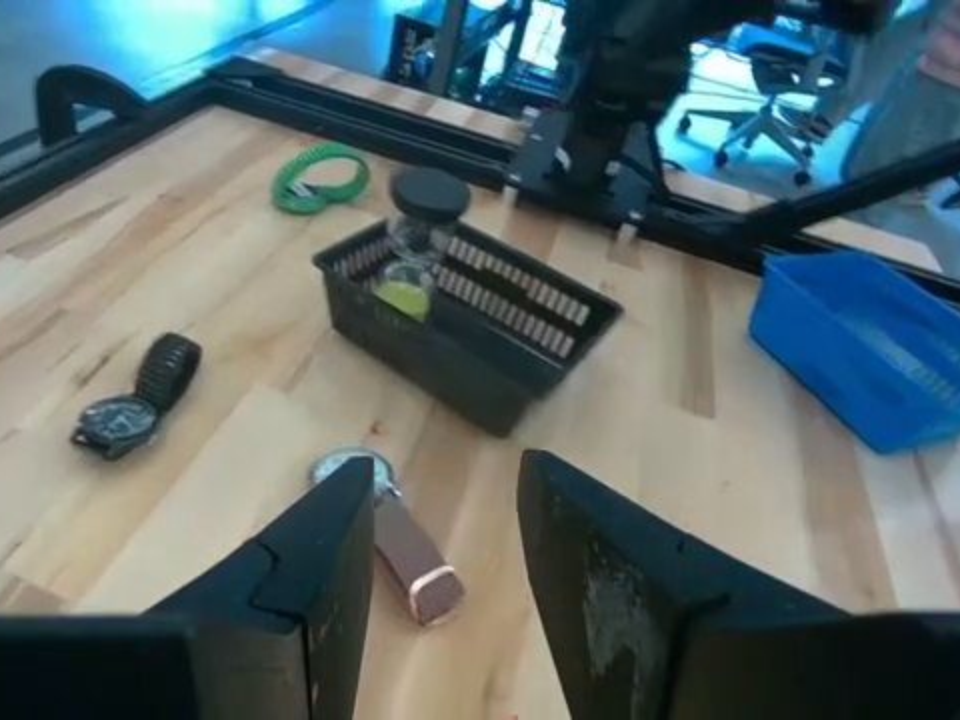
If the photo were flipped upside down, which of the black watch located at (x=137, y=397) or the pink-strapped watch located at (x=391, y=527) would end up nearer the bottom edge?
The black watch
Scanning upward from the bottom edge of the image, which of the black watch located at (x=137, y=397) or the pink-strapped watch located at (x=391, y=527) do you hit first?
The pink-strapped watch
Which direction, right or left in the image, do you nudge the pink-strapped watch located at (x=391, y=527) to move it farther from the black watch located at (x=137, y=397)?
Right
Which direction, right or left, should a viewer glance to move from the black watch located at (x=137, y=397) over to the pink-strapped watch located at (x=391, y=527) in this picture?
Right
